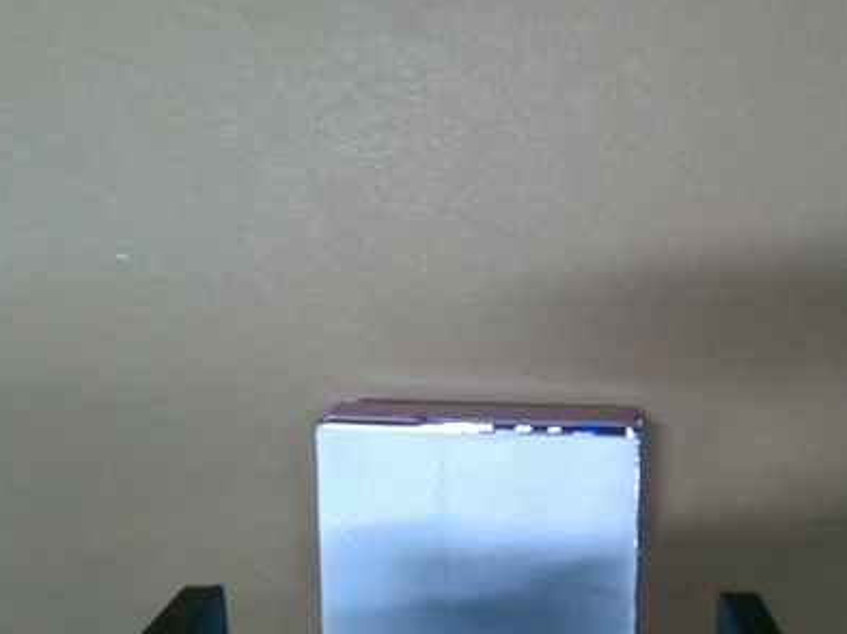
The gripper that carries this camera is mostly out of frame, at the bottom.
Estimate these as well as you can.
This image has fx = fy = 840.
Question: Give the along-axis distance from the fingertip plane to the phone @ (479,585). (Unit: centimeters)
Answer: 2.4

